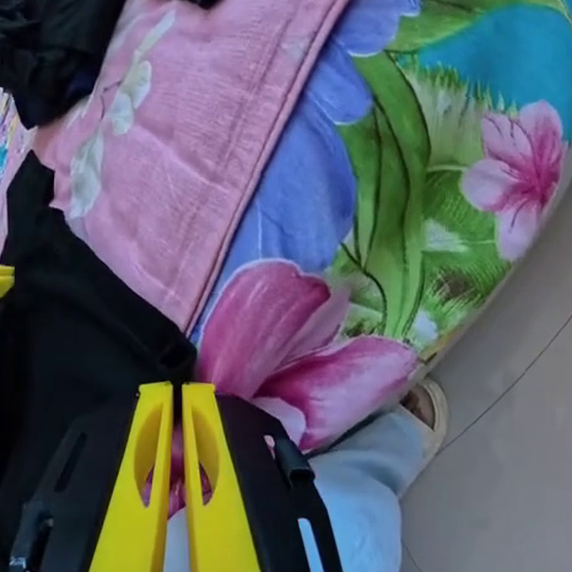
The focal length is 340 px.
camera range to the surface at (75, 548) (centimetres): 4.4
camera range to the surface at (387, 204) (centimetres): 13.4
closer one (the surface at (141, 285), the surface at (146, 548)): surface at (146, 548)
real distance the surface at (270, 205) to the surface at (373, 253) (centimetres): 4.5
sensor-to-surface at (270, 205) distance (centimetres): 13.3
